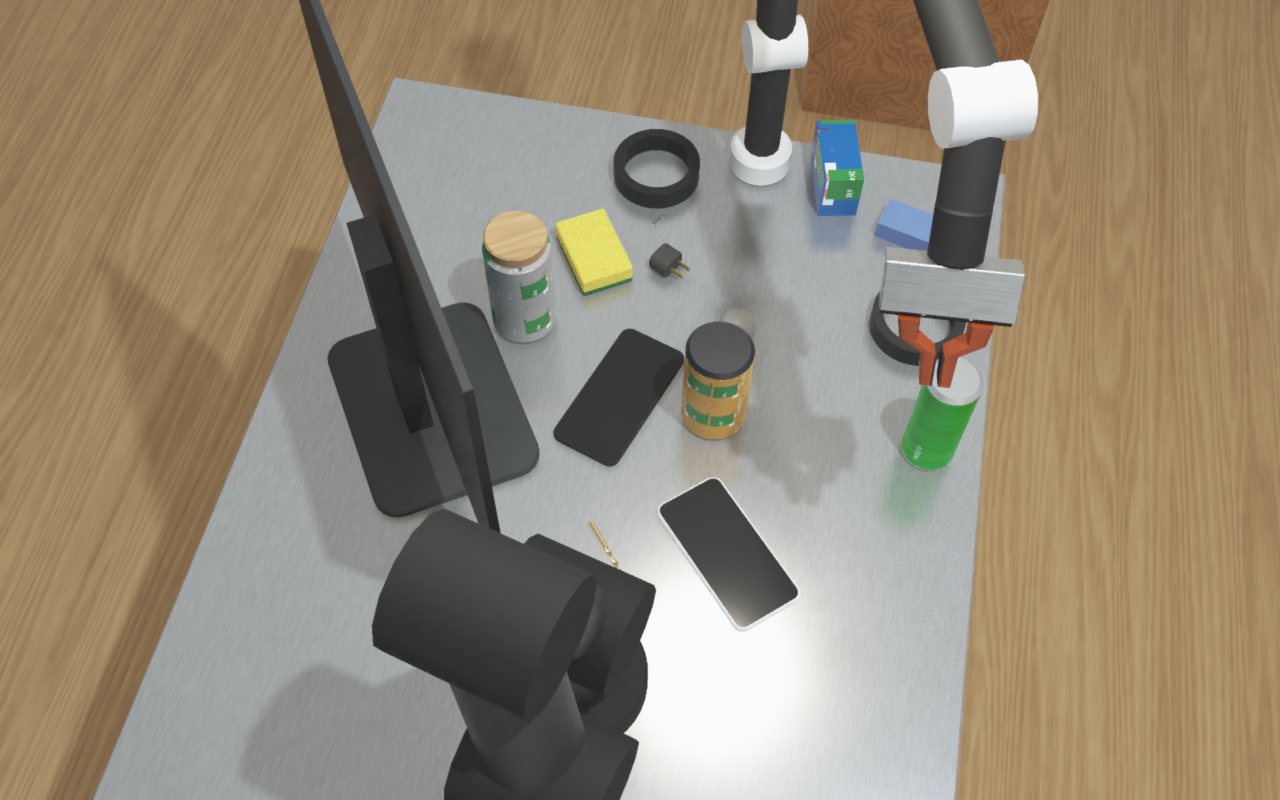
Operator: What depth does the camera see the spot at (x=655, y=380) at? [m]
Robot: about 1.35 m
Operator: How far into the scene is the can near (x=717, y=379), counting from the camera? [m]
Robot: about 1.23 m
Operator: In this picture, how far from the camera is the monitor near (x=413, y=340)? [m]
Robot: about 1.20 m
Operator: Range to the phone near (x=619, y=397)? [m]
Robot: about 1.34 m
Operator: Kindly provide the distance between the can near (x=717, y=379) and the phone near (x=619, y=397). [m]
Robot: about 0.15 m
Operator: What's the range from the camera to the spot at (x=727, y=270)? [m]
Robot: about 1.44 m
